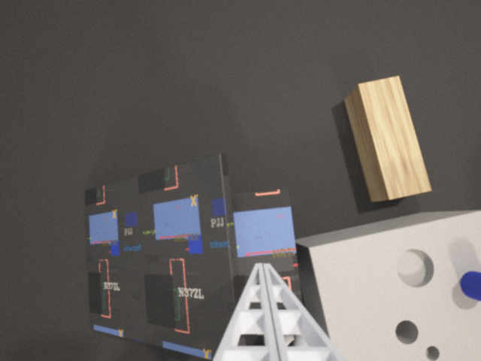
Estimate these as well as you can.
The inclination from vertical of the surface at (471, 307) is 90°.
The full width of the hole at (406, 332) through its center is 0.015 m.
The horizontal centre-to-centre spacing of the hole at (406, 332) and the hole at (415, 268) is 0.042 m.
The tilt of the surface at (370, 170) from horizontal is 90°.
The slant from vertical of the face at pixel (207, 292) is 51°.
